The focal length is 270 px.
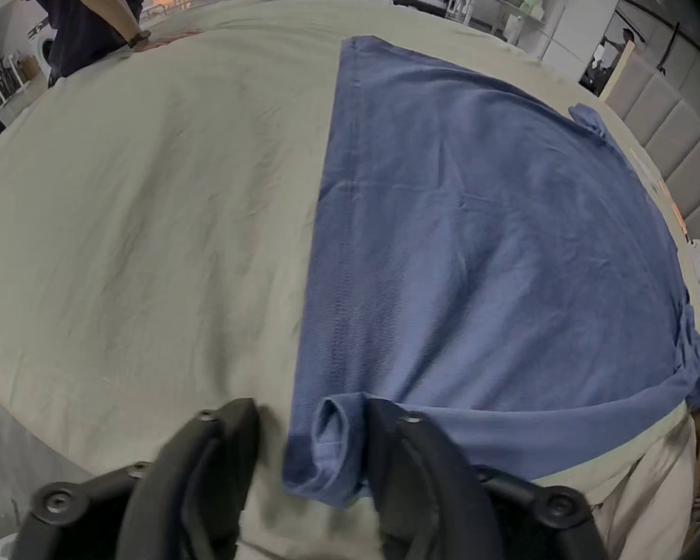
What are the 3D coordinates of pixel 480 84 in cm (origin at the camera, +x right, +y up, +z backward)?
(18.9, 26.5, -28.3)

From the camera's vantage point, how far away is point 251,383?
0.378 ft

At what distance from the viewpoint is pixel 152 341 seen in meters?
0.11

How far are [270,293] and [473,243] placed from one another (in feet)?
0.42

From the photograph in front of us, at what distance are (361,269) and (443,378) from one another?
3.25 inches

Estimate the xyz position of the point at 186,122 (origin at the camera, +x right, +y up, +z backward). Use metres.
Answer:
(-0.134, 0.136, -0.174)

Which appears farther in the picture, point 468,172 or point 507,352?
point 468,172

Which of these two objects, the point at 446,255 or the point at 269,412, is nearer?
the point at 269,412

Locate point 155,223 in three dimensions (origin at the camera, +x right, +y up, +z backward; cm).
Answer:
(-11.7, 3.6, -13.3)

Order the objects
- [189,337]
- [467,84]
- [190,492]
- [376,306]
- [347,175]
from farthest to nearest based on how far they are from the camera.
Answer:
[467,84]
[347,175]
[376,306]
[189,337]
[190,492]

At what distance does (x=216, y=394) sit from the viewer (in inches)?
4.31

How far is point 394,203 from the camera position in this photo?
16.7cm

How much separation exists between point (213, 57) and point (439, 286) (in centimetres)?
38.4

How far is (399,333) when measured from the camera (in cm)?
15.0

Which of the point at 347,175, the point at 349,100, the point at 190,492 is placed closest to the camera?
the point at 190,492

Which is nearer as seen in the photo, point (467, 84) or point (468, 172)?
point (468, 172)

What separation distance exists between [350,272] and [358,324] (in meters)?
0.03

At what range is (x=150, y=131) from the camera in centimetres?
16.7

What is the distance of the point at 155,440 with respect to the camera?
9.4 cm

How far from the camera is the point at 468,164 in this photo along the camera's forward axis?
193 millimetres

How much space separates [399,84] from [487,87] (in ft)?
0.53

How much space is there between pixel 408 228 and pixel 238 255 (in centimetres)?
10.1

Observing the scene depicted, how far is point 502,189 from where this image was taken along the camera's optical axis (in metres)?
0.19
